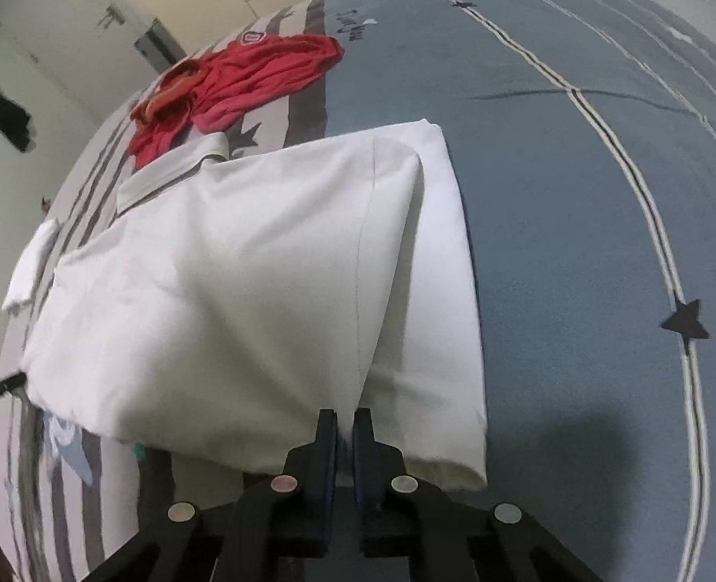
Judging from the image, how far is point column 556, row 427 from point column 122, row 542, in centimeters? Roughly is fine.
About 30 cm.
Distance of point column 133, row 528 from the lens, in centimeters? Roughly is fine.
About 16 cm.
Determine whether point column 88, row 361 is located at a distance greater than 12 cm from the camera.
Yes.
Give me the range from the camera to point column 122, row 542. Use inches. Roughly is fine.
About 6 in.
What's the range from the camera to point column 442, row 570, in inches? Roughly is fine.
About 2 in.
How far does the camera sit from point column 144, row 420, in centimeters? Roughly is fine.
About 19 cm.
